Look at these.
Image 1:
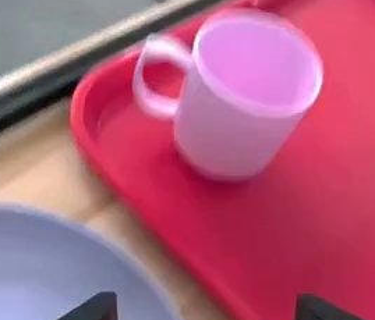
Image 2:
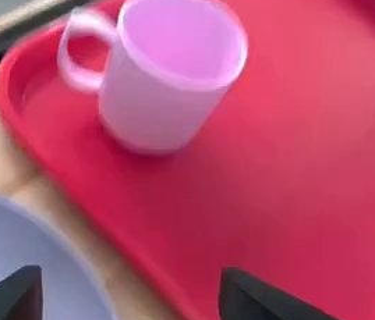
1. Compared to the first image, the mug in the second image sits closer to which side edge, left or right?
left
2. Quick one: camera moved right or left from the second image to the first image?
left
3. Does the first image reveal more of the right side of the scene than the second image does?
no
